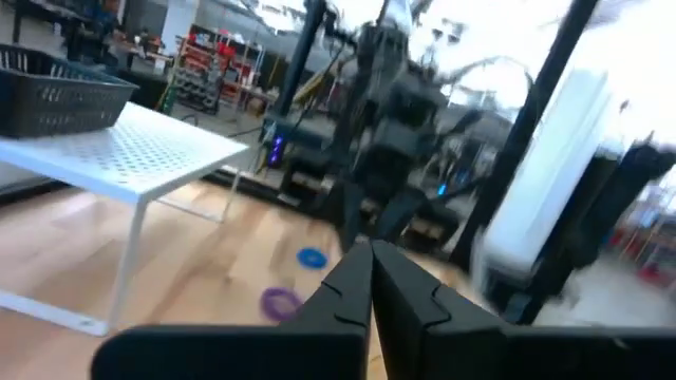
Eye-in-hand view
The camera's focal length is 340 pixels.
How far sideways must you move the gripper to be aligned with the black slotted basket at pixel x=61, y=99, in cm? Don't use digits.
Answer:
left twenty-five centimetres
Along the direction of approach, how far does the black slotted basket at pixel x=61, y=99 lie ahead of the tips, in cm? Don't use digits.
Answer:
twenty centimetres
